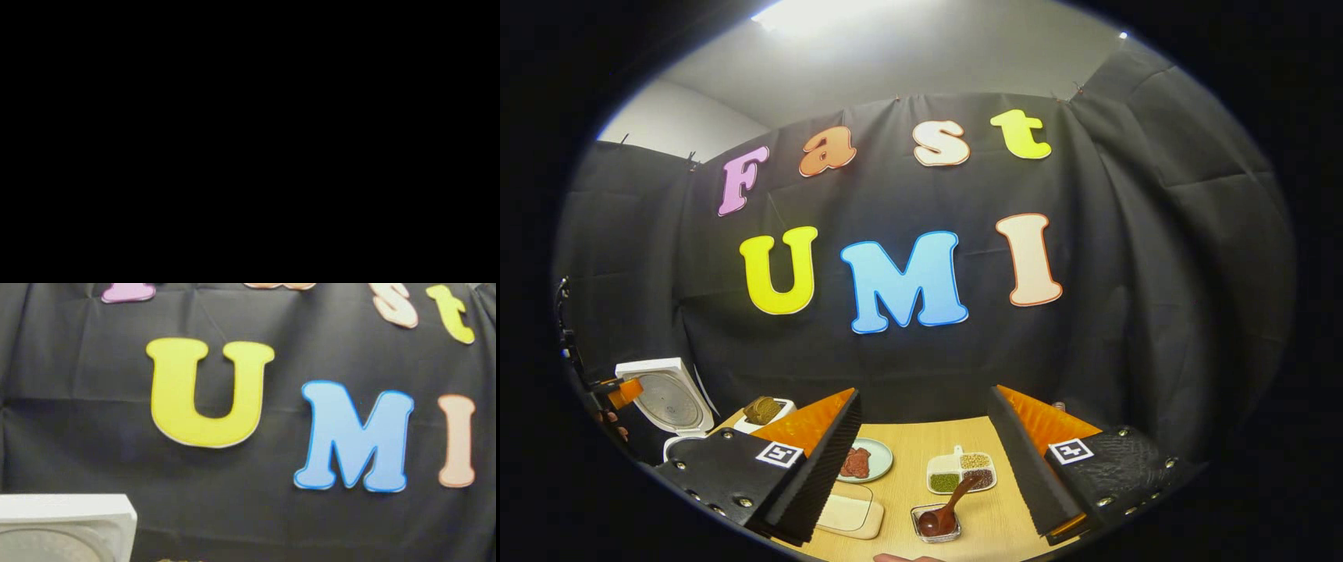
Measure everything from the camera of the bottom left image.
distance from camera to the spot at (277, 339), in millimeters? roughly 857 mm
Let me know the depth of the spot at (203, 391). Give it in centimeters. roughly 82.9 cm
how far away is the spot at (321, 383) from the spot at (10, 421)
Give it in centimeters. roughly 104.1 cm
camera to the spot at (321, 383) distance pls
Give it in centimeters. roughly 83.0 cm
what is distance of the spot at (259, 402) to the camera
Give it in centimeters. roughly 81.9 cm
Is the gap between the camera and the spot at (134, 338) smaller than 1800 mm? yep
